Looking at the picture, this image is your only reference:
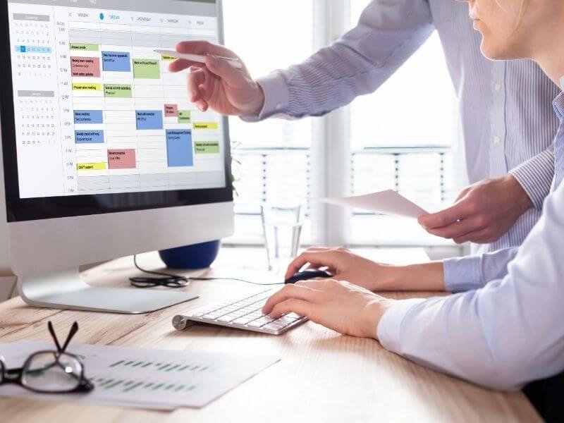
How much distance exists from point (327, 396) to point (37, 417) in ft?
1.00

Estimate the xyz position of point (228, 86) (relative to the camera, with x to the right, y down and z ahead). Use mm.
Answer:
(-130, -301, 1569)

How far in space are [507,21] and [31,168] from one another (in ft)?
2.90

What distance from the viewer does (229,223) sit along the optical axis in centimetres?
160

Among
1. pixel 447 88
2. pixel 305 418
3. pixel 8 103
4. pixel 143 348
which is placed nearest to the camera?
pixel 305 418

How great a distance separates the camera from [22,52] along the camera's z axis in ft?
3.68

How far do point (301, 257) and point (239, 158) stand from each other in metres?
1.96

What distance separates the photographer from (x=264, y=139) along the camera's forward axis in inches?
126

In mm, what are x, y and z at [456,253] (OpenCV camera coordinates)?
(830, 200, 3105)

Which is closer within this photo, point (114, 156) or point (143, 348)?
point (143, 348)

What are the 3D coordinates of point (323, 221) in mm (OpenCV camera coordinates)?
(200, 49, 3115)

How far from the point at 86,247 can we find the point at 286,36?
214 centimetres

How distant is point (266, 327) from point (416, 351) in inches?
10.5

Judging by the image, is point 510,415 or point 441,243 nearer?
point 510,415

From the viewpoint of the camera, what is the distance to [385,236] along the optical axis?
10.3 ft

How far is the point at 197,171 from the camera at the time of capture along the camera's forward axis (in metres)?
1.48

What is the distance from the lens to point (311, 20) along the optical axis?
10.1 feet

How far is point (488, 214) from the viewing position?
4.52ft

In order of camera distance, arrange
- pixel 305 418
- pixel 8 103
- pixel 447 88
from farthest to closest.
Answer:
1. pixel 447 88
2. pixel 8 103
3. pixel 305 418

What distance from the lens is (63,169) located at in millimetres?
1184

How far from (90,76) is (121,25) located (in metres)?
0.14

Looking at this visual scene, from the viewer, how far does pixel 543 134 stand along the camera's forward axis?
1567 mm

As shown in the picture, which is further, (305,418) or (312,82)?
(312,82)
